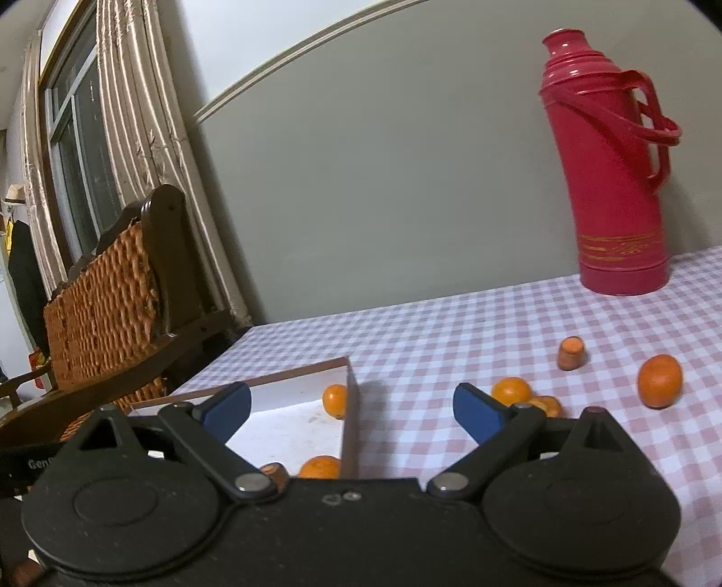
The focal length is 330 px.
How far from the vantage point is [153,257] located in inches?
25.85

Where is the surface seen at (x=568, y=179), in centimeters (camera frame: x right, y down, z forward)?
(29.8, -17.4, 37.1)

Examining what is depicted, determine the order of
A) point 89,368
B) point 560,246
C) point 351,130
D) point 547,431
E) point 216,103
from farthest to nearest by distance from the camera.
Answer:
point 89,368 > point 216,103 > point 351,130 > point 560,246 > point 547,431

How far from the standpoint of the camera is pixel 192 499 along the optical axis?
48 mm

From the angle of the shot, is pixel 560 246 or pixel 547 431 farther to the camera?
pixel 560 246

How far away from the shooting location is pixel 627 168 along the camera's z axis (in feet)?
0.911

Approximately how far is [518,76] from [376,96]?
0.253 m

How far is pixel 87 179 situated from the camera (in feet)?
3.839

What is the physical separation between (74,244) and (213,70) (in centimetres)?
157.2

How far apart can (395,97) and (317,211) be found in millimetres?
269

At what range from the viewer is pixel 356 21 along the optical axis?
18.24 inches

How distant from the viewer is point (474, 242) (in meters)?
0.544

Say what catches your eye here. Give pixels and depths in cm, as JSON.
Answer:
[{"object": "cut stub", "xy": [572, 353], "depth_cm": 25.6}, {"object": "red thermos", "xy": [607, 172], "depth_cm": 29.8}]

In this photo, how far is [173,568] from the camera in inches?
1.26

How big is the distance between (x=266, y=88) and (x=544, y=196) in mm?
584

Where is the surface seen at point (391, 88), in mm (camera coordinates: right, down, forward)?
(67, -380, 499)

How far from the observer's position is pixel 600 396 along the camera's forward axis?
216 mm

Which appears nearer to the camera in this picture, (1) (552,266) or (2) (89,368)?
(1) (552,266)
